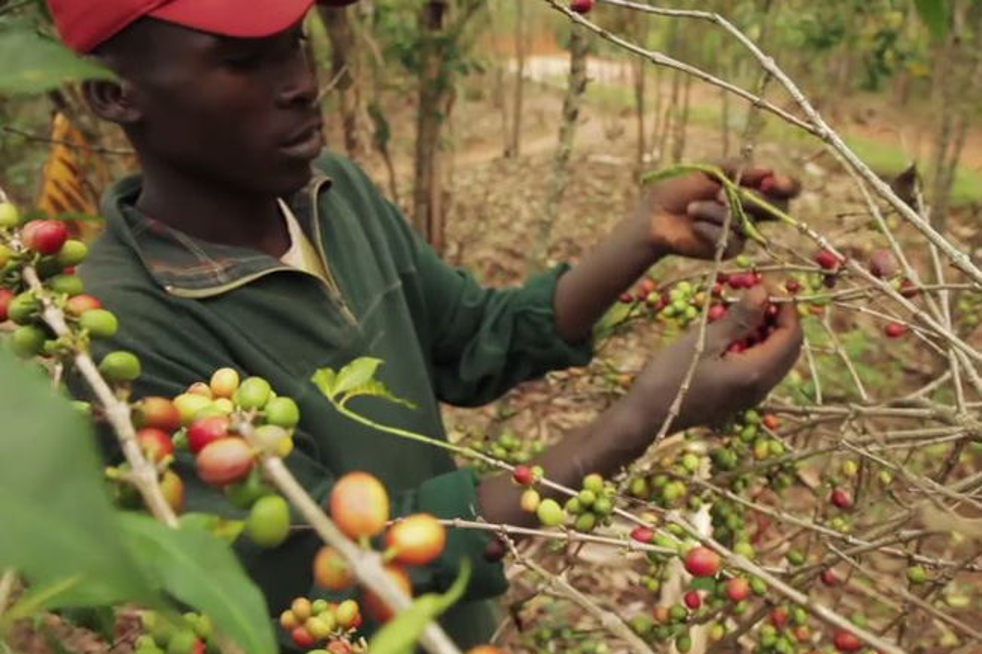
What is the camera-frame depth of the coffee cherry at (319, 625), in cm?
83.9
